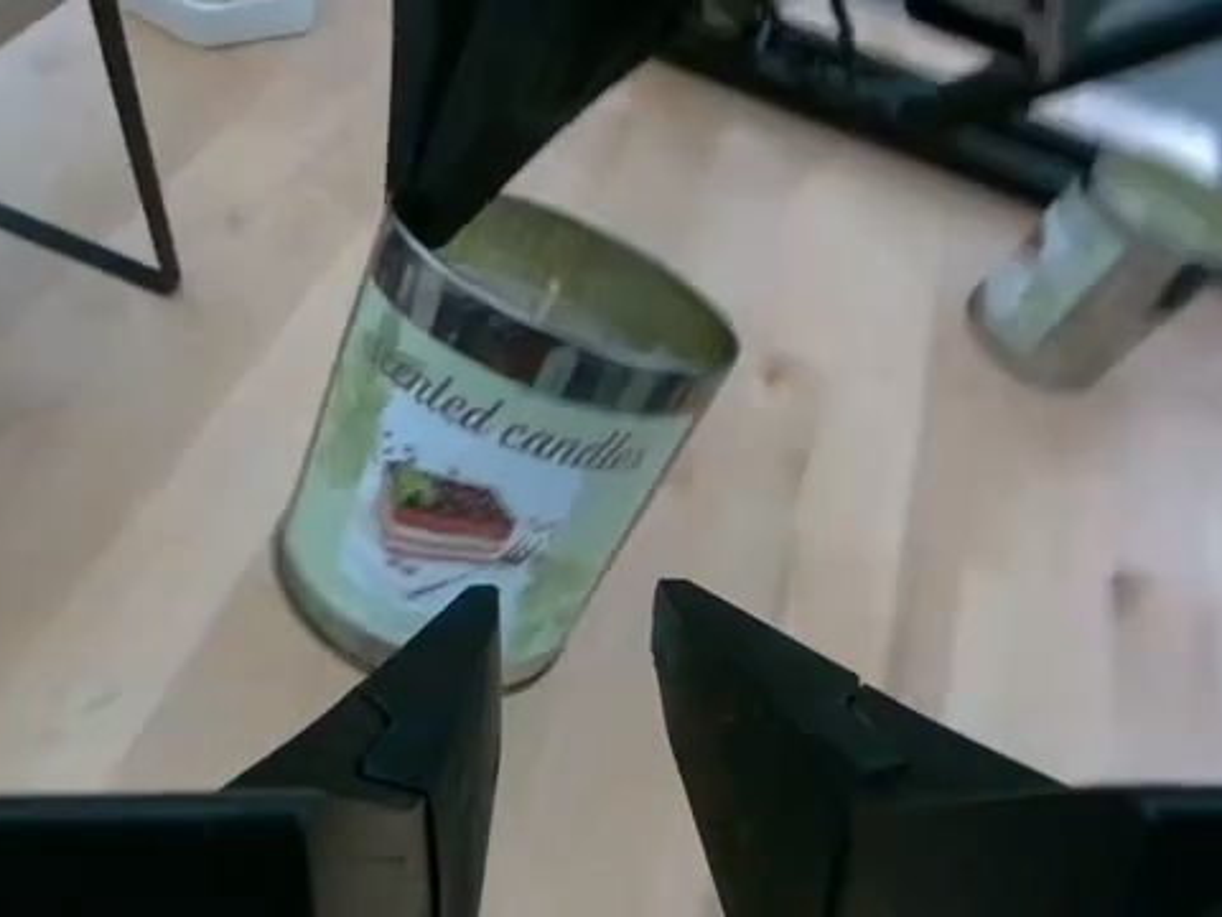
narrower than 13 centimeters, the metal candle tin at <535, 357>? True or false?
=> True
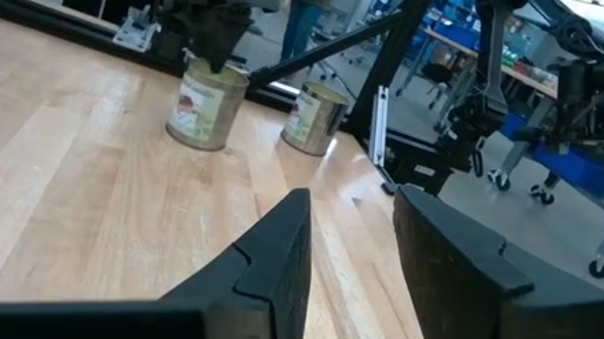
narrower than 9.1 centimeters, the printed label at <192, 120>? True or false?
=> True
